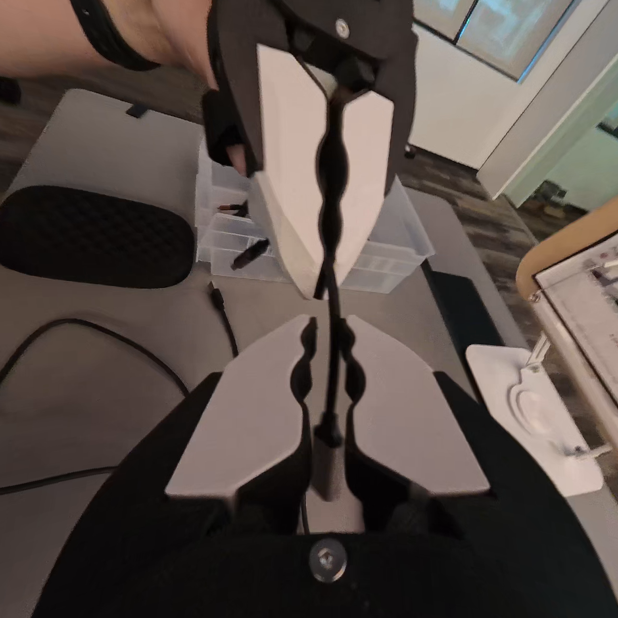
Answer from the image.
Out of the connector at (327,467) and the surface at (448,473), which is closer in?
The surface at (448,473) is closer to the camera.
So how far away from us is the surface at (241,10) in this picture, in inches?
About 4.6 in.
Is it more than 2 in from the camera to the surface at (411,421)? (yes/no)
Yes.
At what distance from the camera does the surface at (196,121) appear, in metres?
Roughly 2.061 m.
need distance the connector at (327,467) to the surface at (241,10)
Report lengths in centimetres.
Close to 16.9 cm.
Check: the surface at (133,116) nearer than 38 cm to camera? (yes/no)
No.
